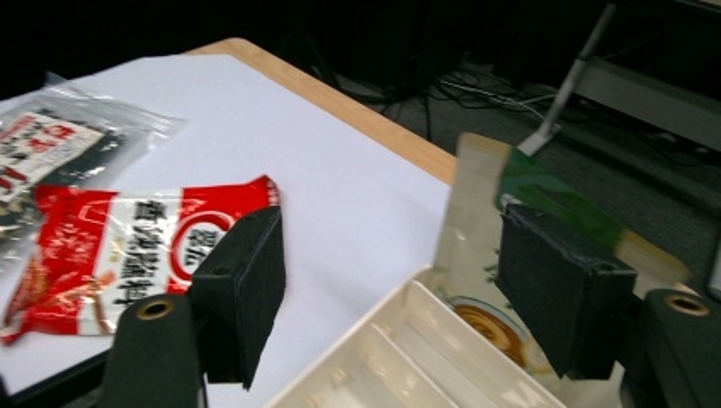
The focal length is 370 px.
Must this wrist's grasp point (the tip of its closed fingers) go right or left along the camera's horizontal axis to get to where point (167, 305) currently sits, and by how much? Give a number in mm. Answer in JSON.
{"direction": "left", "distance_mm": 43}

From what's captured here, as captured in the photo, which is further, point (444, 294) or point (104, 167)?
point (104, 167)

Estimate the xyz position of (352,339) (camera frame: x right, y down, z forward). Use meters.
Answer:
(-0.005, 0.093, 0.254)

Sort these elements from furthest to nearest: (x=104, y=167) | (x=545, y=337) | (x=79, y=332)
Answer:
1. (x=104, y=167)
2. (x=79, y=332)
3. (x=545, y=337)

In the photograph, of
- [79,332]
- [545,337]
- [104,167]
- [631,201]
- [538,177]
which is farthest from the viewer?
[631,201]

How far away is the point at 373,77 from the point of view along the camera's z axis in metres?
1.766

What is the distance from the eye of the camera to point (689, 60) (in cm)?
142.0

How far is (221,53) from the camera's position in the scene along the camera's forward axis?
0.606 meters

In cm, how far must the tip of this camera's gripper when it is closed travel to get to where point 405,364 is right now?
16.6

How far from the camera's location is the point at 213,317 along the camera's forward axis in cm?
6.7

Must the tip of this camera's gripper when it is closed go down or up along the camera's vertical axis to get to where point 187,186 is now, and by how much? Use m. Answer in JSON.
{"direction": "up", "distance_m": 0.026}

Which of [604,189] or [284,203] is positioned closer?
[284,203]

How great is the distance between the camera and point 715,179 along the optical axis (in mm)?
1624

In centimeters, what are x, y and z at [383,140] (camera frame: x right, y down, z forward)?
(3.2, -8.8, 50.9)

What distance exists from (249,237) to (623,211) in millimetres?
1719

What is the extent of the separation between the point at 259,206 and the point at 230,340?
1.057ft

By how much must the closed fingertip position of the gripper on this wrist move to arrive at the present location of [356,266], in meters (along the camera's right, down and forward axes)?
(-0.012, 0.052, 0.238)

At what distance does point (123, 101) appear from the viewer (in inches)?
19.39

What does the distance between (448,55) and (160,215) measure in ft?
6.025

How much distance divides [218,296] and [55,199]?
0.372m

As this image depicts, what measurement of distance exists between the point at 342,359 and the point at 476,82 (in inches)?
79.17

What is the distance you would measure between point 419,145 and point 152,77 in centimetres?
40.2

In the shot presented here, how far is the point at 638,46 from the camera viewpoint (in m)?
1.485

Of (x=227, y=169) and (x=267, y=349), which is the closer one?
(x=267, y=349)

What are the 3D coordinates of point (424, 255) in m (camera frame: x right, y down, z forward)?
(0.063, 0.051, 0.365)

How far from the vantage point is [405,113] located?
1752 millimetres

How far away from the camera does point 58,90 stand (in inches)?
19.00
